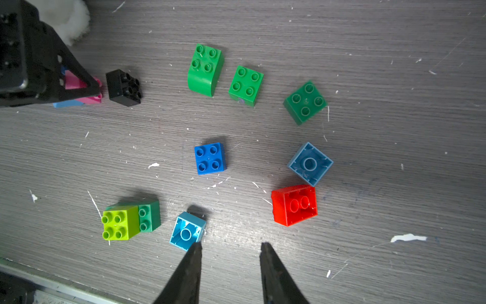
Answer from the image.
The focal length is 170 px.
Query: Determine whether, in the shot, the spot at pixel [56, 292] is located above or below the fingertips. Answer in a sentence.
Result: The spot at pixel [56, 292] appears below the fingertips in the shot.
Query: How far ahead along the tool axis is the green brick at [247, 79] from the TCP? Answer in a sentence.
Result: The green brick at [247, 79] is 142 millimetres ahead.
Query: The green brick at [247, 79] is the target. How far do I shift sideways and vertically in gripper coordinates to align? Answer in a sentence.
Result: It's 13 millimetres right and 72 millimetres up.
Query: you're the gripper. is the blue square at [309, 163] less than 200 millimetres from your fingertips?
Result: yes
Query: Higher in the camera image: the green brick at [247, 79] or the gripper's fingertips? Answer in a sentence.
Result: In the camera image, the green brick at [247, 79] appears higher than the gripper's fingertips.
